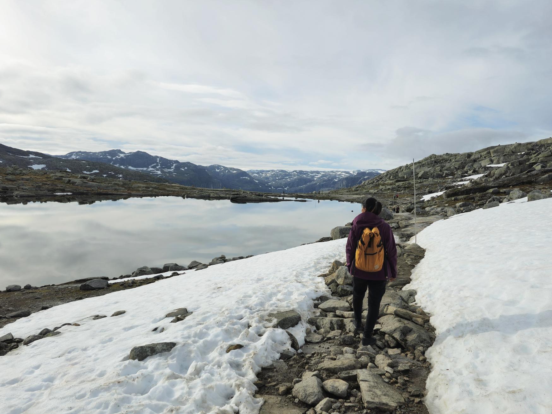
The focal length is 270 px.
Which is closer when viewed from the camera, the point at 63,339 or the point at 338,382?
the point at 338,382

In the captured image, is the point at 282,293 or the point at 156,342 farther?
the point at 282,293

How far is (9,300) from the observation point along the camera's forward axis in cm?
1534

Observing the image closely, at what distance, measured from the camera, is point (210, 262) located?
2444cm

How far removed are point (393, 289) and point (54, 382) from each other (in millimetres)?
9959

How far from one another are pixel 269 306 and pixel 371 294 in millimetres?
3551

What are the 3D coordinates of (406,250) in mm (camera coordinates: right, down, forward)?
(7268, 2431, 14992)

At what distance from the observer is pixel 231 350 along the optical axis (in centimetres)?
656

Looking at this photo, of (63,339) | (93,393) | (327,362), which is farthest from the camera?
(63,339)

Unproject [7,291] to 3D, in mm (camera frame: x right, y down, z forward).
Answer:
(-15955, 5053, 17042)

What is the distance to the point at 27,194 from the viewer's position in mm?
80837

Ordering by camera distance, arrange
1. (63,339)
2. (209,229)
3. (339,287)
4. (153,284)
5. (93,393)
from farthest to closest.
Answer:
(209,229) → (153,284) → (339,287) → (63,339) → (93,393)

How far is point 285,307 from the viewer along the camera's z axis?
8829 millimetres

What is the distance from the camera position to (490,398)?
166 inches

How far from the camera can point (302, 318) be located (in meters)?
8.37

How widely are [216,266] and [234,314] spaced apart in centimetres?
1076

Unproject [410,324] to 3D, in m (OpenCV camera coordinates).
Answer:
(3.42, 2.98, 6.94)

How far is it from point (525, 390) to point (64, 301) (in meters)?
18.6

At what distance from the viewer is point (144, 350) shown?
6.28m

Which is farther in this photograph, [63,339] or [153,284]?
[153,284]

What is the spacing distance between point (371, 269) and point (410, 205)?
4346 centimetres

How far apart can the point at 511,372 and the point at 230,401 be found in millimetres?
4825

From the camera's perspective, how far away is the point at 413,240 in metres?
19.2
